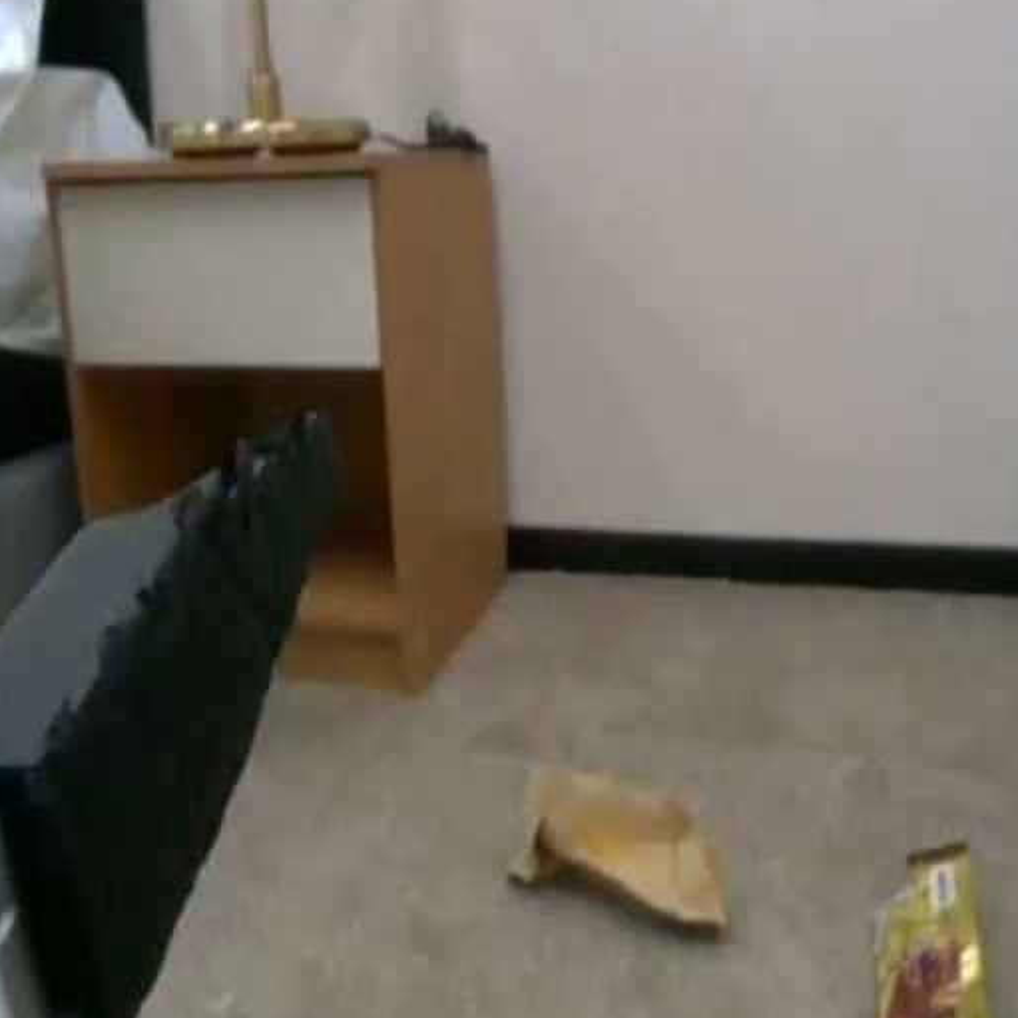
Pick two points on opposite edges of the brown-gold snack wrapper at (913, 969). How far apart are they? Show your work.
Actual span ≈ 7.5 cm
Endpoints: (875, 975), (982, 960)
Span in the image = sqrt((982 - 875)^2 + (975 - 960)^2) = 108 px
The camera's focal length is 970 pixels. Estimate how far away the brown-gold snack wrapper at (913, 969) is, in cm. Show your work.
Depth = focal length * actual span / span in the image = 970 * 7.5 / 108 = 67.4 cm
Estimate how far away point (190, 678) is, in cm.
9.0
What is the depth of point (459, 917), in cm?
76.4
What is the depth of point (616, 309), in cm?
129.3
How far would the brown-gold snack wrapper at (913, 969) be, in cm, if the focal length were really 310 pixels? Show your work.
Depth = focal length * actual span / span in the image = 310 * 7.5 / 108 = 21.5 cm
